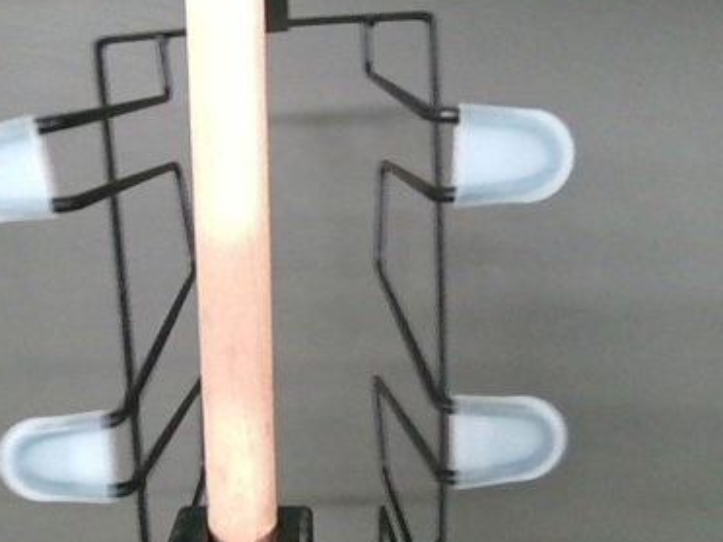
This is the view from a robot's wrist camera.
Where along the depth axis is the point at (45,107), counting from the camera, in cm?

43.4

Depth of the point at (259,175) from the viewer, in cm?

13.3

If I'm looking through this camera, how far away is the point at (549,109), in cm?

45.8

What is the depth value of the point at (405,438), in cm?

48.3

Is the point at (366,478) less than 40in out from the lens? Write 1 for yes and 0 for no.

1

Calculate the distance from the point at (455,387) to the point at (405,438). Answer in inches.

1.8

